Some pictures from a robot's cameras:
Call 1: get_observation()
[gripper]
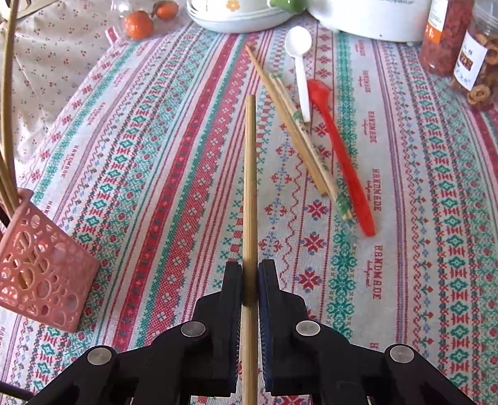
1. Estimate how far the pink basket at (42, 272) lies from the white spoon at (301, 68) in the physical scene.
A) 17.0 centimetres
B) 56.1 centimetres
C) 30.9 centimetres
C
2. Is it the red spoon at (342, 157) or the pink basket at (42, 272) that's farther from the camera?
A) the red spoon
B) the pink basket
A
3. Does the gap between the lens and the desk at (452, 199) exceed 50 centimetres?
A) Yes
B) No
B
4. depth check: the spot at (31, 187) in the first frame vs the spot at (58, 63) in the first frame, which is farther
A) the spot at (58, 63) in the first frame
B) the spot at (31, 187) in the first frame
A
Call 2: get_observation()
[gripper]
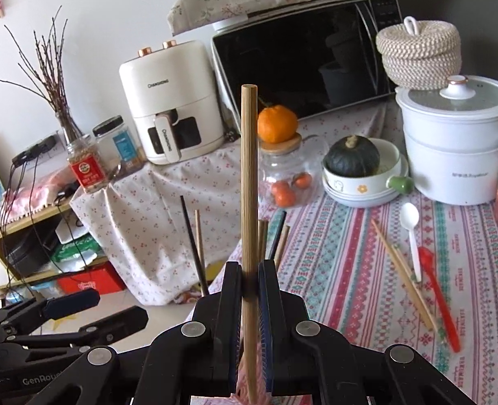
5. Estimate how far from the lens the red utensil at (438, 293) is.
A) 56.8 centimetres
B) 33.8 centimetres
B
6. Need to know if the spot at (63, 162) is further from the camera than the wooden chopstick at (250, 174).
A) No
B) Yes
B
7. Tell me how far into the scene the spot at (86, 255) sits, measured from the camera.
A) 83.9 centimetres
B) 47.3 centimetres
A
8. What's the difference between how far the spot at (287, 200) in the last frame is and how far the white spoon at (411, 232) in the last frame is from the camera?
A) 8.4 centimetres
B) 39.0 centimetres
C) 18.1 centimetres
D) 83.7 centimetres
C
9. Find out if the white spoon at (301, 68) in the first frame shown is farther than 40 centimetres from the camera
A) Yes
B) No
B
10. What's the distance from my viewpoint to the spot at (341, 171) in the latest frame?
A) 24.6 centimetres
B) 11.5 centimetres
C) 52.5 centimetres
C
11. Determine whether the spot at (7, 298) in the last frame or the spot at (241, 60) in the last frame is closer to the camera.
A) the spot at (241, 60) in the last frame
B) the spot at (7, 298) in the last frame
A
